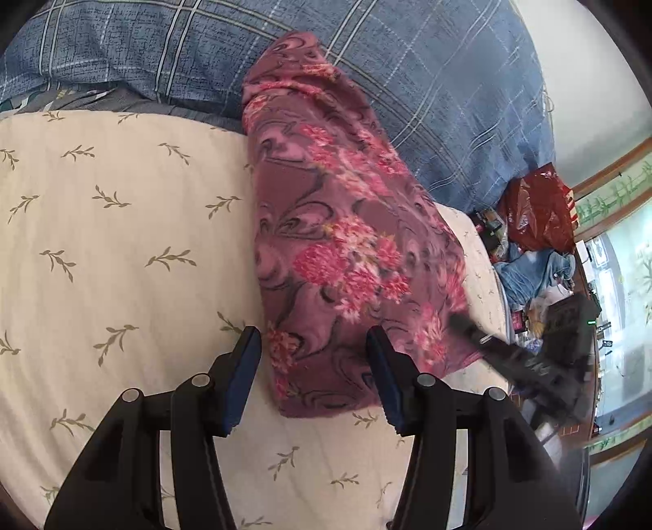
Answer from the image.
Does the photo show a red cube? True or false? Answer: false
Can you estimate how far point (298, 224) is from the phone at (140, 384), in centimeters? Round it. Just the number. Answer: not found
Where in the image can you see the cream leaf-print sheet? Answer: (102, 245)
Check whether the camera can see a blue plaid quilt. True or false? Answer: true
